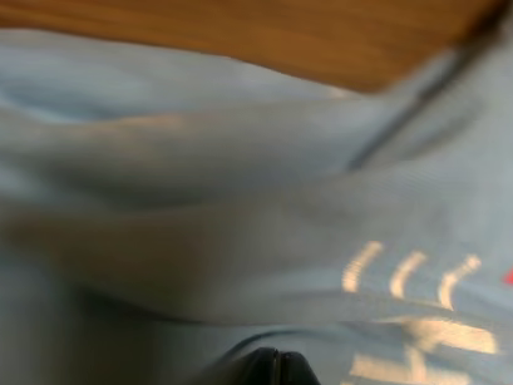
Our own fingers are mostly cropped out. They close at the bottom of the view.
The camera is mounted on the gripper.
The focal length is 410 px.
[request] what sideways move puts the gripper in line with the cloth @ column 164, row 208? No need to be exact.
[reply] 0.03 meters to the left
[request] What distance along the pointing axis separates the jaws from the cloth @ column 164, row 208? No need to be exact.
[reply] 0.03 meters
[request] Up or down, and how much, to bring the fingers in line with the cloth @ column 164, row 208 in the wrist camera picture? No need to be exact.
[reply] 0.03 meters up
